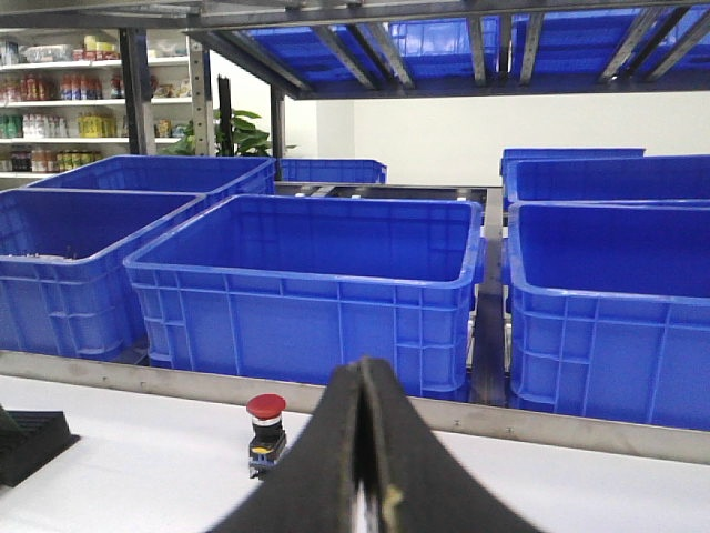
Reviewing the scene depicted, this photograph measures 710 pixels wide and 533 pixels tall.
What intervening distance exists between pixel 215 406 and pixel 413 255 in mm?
376

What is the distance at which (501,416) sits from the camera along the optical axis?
592mm

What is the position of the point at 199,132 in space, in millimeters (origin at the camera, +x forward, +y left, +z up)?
(1610, 473, 360)

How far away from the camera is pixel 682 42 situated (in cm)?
143.6

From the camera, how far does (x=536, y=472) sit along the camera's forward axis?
21.23 inches

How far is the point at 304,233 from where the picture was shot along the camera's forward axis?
904 millimetres

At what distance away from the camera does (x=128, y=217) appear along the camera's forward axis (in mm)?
1018

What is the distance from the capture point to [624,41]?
1.48m

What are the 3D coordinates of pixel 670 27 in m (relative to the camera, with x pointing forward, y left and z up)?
(1.375, -0.781, 0.571)

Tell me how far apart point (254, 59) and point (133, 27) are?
538mm

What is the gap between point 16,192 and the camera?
1.02 metres

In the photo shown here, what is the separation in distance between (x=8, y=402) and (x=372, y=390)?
75.5 cm

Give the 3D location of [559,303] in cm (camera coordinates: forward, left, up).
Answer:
(53.8, -19.8, -4.8)

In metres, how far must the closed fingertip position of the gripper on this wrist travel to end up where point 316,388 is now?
0.55

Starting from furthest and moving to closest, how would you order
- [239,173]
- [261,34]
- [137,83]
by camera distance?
[261,34], [137,83], [239,173]

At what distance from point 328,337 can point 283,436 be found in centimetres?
12.7

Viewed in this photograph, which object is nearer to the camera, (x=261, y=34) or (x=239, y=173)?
(x=239, y=173)

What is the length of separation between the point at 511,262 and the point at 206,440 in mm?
390

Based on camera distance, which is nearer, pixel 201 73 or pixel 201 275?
pixel 201 275

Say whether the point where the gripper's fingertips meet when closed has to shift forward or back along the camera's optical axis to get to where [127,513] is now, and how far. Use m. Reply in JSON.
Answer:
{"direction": "forward", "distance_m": 0.372}

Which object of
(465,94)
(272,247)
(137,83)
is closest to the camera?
(272,247)

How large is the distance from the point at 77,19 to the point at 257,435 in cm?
102.2

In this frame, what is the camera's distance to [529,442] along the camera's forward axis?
0.59 metres

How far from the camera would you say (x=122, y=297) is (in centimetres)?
74.7

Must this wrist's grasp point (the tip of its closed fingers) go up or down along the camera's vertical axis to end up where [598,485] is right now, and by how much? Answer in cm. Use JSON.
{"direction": "down", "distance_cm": 18.7}

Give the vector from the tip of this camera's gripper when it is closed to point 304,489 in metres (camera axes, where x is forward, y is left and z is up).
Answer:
(-0.046, 0.008, 0.002)

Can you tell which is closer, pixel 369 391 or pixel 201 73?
pixel 369 391
